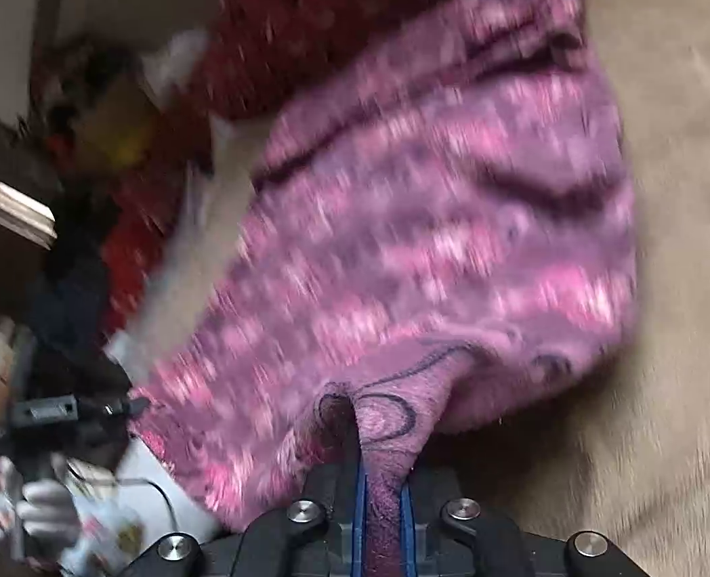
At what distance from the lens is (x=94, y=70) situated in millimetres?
863

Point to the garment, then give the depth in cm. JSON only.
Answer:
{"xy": [434, 236], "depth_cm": 24.9}

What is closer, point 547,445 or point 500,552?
point 500,552

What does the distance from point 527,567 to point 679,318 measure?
0.114m

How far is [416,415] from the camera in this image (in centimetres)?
10.8

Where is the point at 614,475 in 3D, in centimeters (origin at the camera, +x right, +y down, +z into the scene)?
(9.1, 6.5, 11.4)

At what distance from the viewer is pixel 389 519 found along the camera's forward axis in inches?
3.32

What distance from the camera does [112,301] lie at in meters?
0.947

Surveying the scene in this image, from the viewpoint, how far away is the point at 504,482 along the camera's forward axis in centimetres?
14.5

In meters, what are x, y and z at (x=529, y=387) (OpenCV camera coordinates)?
(0.056, 0.031, 0.122)

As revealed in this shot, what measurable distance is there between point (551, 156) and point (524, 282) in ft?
0.257

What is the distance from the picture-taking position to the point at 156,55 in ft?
2.551

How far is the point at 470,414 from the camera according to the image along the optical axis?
0.124 m

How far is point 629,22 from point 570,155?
0.124 meters

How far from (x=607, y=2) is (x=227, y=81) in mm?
696

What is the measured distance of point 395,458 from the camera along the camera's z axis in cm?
9.7

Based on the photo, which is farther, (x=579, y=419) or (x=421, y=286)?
(x=421, y=286)
